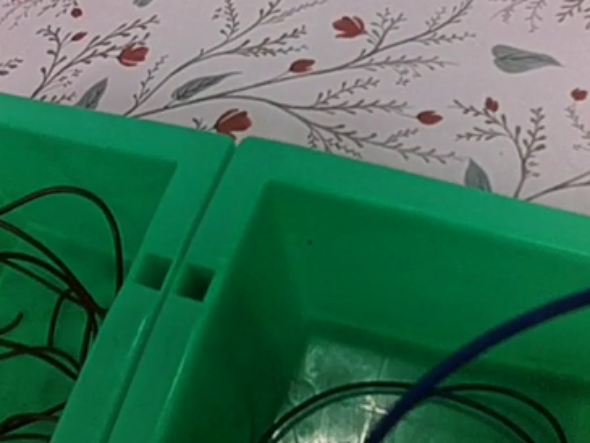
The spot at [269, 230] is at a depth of 11.9 centimeters.
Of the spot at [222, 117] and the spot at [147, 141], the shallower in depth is the spot at [147, 141].
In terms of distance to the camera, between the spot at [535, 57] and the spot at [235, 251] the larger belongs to the spot at [535, 57].
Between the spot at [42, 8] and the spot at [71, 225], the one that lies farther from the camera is the spot at [42, 8].
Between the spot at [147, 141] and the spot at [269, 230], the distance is 3.5 centimeters.
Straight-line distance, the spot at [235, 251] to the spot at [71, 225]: 9.0 centimeters.
